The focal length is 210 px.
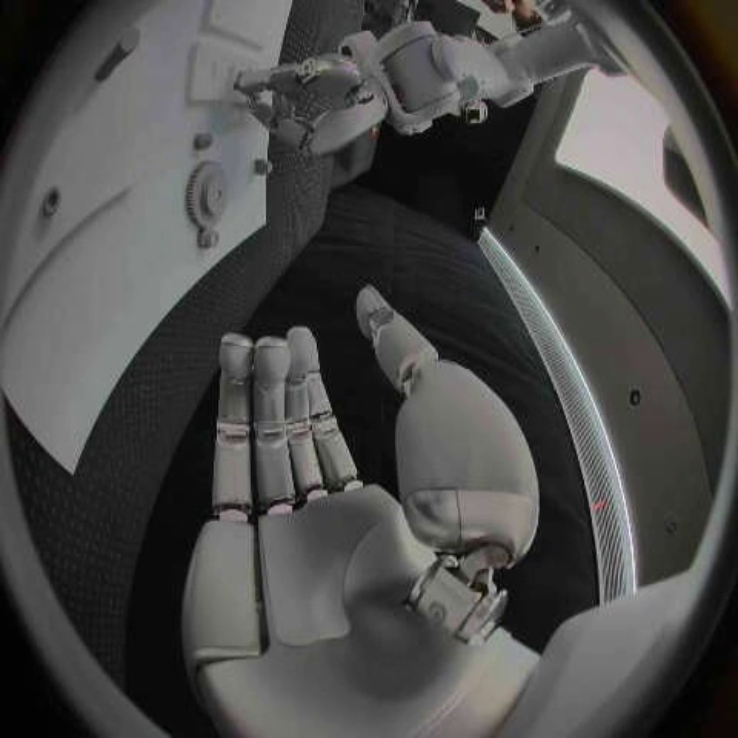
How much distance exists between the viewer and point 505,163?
68.36 inches

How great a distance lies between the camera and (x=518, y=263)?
1688 mm

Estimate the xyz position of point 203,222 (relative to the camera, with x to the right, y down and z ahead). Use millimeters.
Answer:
(-174, -127, 163)

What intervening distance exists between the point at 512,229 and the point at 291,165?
8.199ft

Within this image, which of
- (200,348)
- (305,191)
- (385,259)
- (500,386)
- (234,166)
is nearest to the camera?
(234,166)

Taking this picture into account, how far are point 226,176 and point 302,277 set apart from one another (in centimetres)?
88.3

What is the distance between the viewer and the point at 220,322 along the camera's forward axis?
276 mm

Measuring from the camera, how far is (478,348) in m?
1.147

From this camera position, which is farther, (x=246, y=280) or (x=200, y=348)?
(x=246, y=280)

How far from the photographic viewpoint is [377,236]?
155.4cm

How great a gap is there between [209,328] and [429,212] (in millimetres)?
2889

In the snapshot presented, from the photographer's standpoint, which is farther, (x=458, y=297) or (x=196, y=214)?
(x=458, y=297)

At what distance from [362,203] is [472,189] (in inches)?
59.60

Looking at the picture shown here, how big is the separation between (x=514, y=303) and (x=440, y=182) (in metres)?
1.525

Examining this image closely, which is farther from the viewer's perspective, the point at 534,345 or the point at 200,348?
the point at 534,345

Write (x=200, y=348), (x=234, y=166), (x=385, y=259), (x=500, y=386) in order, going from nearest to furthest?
(x=234, y=166)
(x=200, y=348)
(x=500, y=386)
(x=385, y=259)

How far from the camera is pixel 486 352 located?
1149mm

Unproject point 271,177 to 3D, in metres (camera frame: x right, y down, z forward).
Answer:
(-0.163, -0.270, 0.284)

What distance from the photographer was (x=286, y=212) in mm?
397

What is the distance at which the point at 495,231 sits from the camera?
81.61 inches

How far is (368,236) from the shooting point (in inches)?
59.57

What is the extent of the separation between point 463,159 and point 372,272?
81.55 inches

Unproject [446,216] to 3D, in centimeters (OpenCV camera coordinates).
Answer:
(110.9, -163.8, 235.4)
